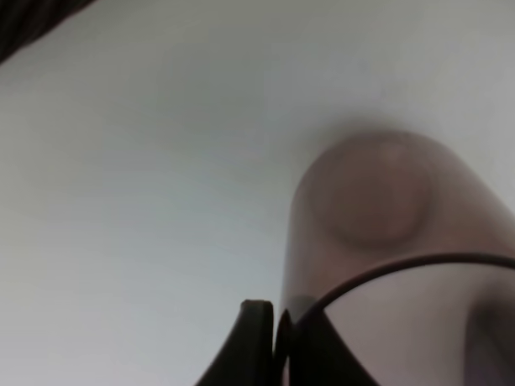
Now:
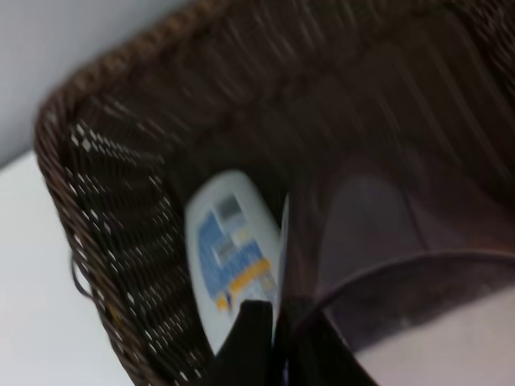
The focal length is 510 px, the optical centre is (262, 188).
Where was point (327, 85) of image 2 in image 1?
out of view
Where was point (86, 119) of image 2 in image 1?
out of view
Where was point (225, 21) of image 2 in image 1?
out of view
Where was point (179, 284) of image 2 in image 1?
out of view
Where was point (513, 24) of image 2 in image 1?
out of view
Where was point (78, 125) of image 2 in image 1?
out of view
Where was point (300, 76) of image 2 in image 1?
out of view
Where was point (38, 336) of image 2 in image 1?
out of view
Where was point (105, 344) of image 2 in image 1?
out of view
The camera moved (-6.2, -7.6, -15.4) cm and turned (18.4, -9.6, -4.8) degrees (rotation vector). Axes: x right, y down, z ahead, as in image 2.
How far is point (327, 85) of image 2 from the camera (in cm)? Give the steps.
Same point in image 1: out of view, so can't triangulate
Estimated depth ≈ 34.5 cm
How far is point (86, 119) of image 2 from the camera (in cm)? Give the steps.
Same point in image 1: out of view, so can't triangulate
Estimated depth ≈ 28.9 cm
